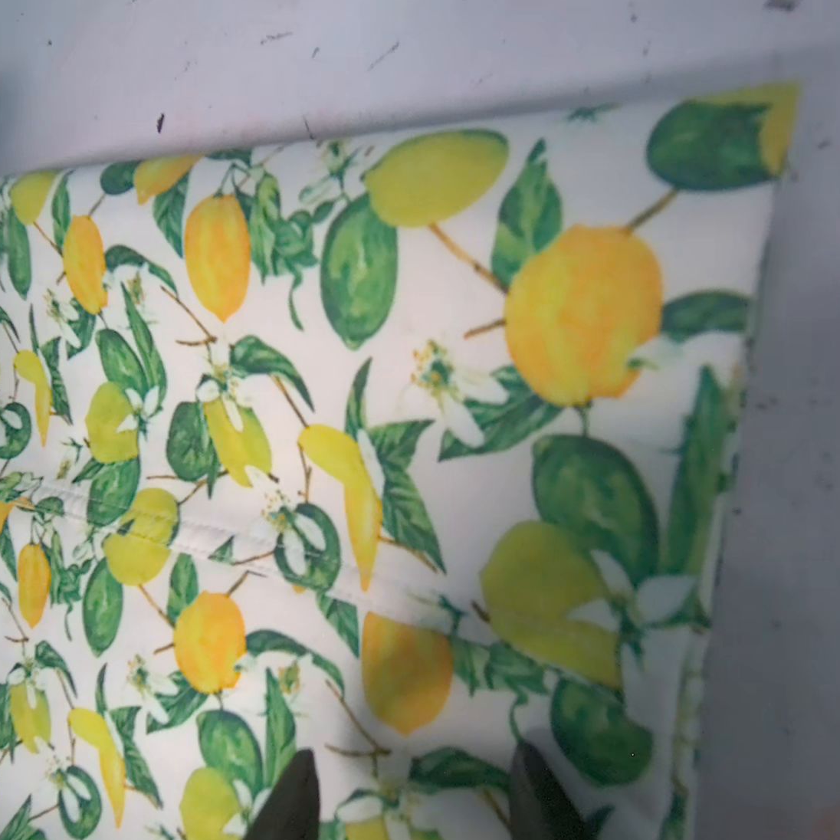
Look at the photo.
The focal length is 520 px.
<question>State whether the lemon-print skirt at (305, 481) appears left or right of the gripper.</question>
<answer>I'd say left.</answer>
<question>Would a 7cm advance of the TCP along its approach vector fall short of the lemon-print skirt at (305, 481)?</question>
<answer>No.</answer>
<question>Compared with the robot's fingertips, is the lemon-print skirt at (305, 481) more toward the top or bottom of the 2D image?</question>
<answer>The lemon-print skirt at (305, 481) is nearer the top of the 2D image than the robot's fingertips.</answer>
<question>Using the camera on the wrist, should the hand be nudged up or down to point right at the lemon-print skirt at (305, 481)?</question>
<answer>Move the hand up.</answer>
